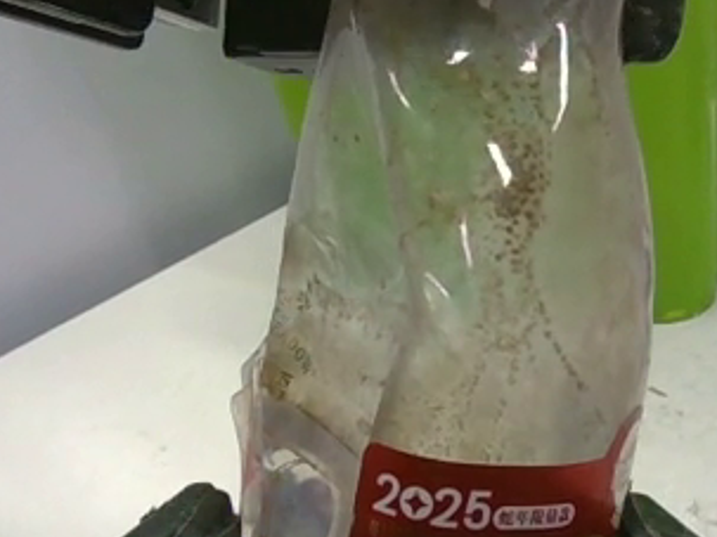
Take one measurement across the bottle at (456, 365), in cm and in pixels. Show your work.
Physical size ≈ 4.4 cm
Edge pixels: (269, 333), (642, 398)
Size in pixels = √((642 - 269)² + (398 - 333)²) = 379 px
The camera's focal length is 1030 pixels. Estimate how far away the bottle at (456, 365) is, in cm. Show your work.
Depth = focal length × physical size / size in pixels = 1030 × 4.4 / 379 = 12.0 cm
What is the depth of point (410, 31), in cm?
11.0
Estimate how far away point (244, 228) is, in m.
0.800
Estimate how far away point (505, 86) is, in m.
0.109
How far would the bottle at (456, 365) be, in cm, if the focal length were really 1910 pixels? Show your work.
Depth = focal length × physical size / size in pixels = 1910 × 4.4 / 379 = 22.2 cm
